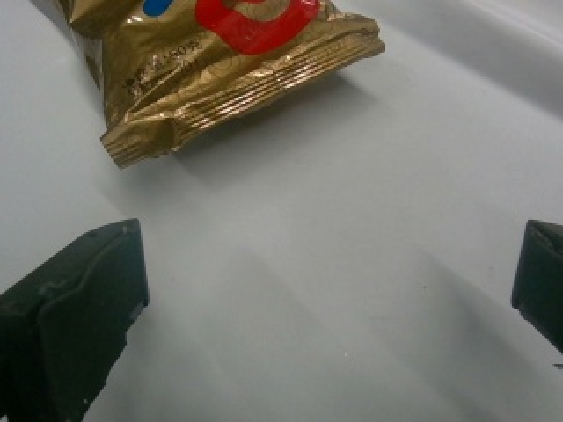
Q: how far is the surface at [7, 201] from the surface at [493, 122] in real life
Roughly is fine.
A: 18 centimetres
Q: depth of the surface at [523, 217]
Roughly is fine.
A: 13 centimetres
Q: Depth reading at the surface at [493, 122]? Roughly is fine.
A: 14 centimetres
Q: Guess how far the surface at [7, 201] is from the lens. Roughly is fine.
A: 14 centimetres
Q: What distance is the surface at [472, 373] from the camera at? Roughly is fine.
A: 11 centimetres
